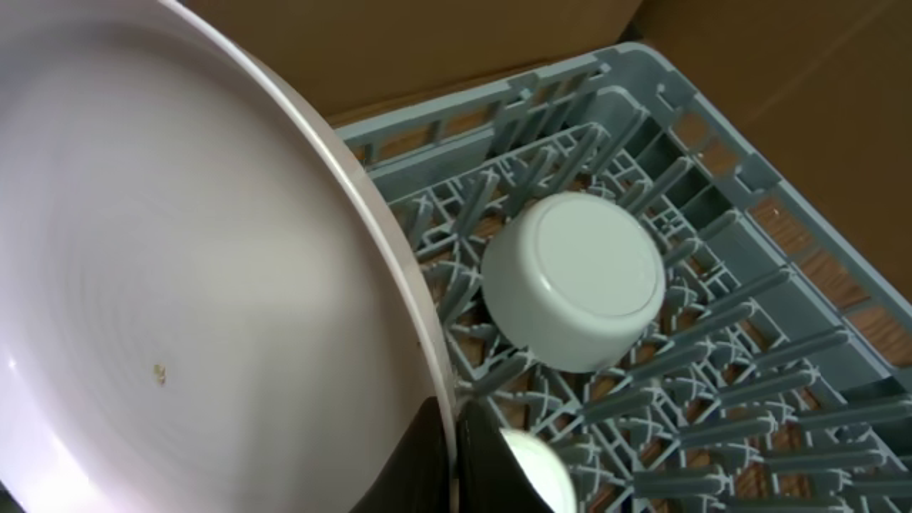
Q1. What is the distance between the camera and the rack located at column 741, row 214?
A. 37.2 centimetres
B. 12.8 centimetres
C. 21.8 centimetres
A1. A

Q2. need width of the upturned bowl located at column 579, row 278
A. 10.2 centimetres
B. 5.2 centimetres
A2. A

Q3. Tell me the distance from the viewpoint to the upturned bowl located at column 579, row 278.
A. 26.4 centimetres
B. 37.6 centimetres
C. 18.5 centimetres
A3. A

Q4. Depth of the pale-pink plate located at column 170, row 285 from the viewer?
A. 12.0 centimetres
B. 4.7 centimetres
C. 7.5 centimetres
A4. A

